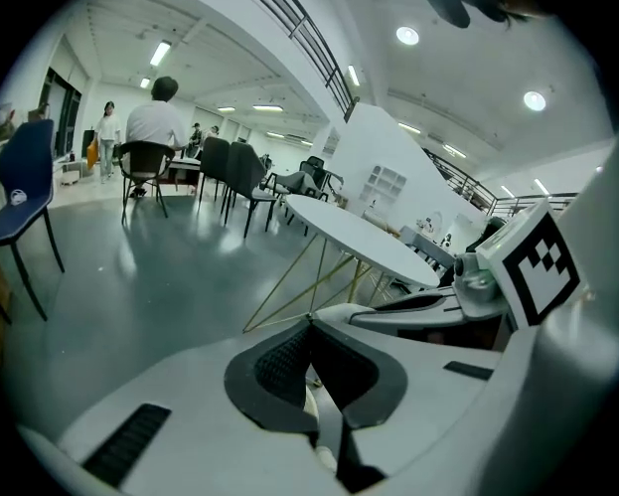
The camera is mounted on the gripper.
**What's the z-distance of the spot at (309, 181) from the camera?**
Approx. 2.180m.

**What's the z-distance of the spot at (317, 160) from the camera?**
Approx. 2.567m.

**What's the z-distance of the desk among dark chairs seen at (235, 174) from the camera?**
Approx. 1.175m.

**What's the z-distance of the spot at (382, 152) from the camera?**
Approx. 3.578m.

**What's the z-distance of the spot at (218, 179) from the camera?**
Approx. 1.449m.

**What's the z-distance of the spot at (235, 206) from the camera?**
Approx. 2.071m.

